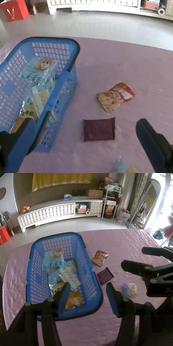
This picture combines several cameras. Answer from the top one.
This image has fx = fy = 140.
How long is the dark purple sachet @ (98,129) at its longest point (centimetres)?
About 7.0 centimetres, I think.

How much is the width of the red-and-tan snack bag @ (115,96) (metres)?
It measures about 0.048 metres.

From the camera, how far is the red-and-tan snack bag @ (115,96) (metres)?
That's 0.320 metres.

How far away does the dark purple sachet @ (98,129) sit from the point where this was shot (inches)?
It's about 11.1 inches away.

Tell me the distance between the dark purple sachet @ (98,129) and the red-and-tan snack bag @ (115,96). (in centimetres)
Looks like 9.0 centimetres.

